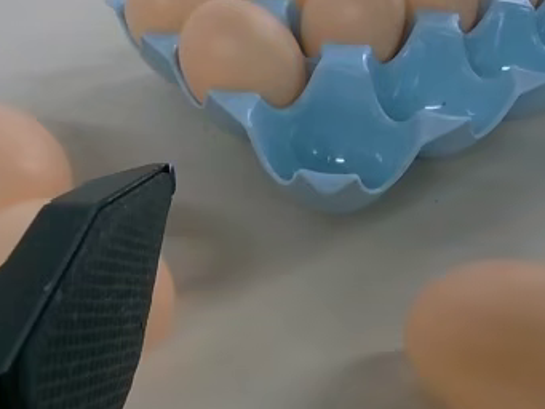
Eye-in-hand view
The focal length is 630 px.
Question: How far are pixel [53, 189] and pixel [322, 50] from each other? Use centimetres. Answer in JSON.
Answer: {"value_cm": 9.4}

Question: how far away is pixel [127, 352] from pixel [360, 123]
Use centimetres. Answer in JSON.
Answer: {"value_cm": 13.1}

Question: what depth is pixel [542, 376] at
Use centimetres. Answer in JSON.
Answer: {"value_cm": 12.7}

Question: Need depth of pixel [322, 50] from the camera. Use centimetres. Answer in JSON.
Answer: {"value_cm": 20.8}

